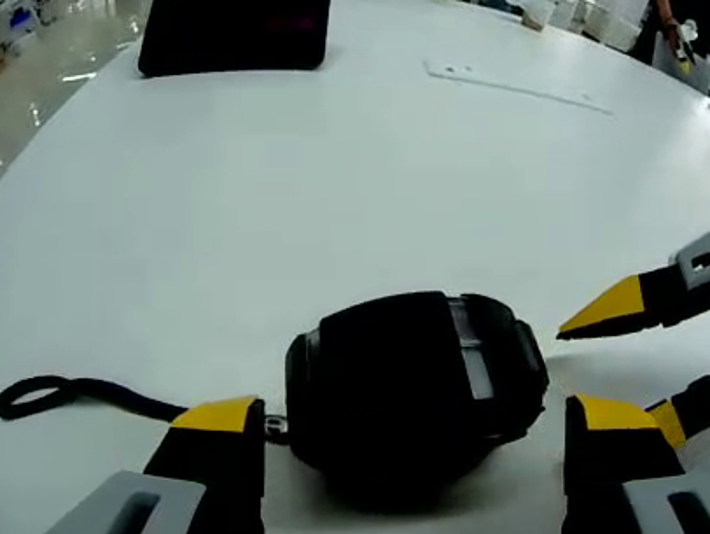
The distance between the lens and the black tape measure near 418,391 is 88 mm.
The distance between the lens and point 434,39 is 511 mm.
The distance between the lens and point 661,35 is 833 mm.
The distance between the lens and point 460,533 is 130 mm.
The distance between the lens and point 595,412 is 83 mm.
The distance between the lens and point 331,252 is 223 mm.
